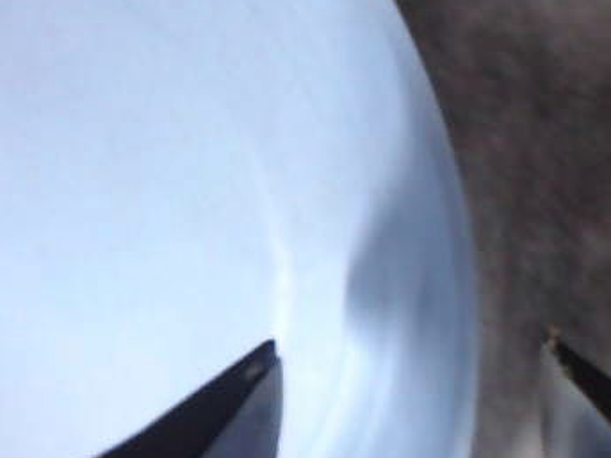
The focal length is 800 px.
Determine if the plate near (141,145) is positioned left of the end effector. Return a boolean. True
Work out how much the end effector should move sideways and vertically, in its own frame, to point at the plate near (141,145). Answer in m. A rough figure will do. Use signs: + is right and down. (-0.05, -0.03)
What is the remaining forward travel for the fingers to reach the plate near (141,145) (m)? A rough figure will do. 0.04
